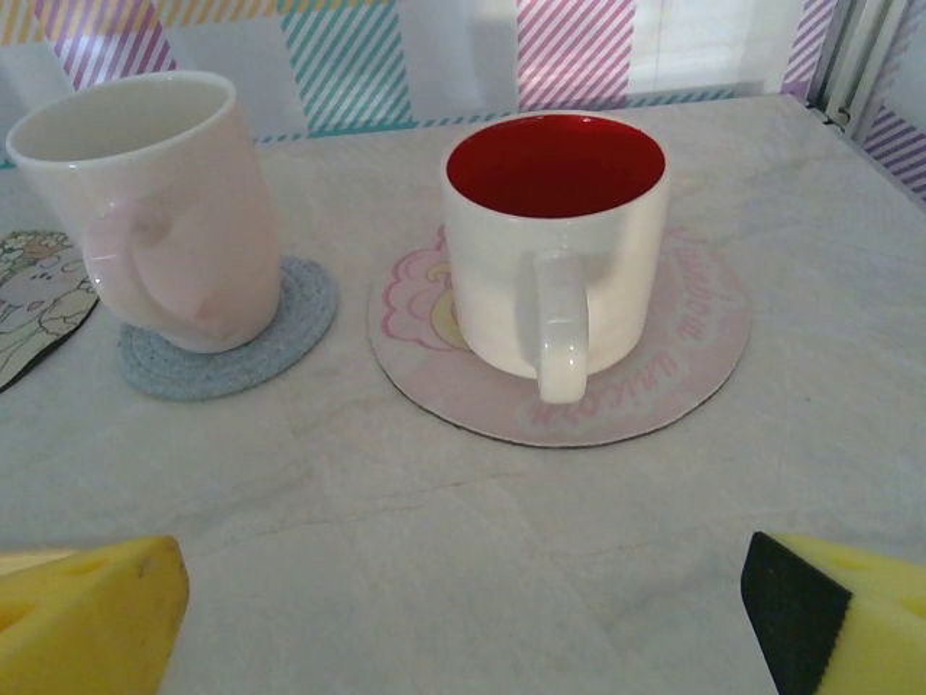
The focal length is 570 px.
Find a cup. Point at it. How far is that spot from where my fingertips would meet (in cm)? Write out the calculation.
Where the fingertips would meet: pixel (465, 563), depth ≈ 9.3 cm
Cup: pixel (142, 165), depth ≈ 18.5 cm
Ahead = object depth − fingertip depth = 18.5 − 9.3 = 9.2 cm
Right of the fingertips ≈ -10.4 cm
Down from the fingertips ≈ -9.5 cm
Distance = √(ahead² + right² + down²) = √(9.2² + (-10.4)² + (-9.5)²) = 16.8 cm
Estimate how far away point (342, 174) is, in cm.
39.2
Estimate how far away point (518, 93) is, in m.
0.458
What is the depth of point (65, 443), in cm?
24.0
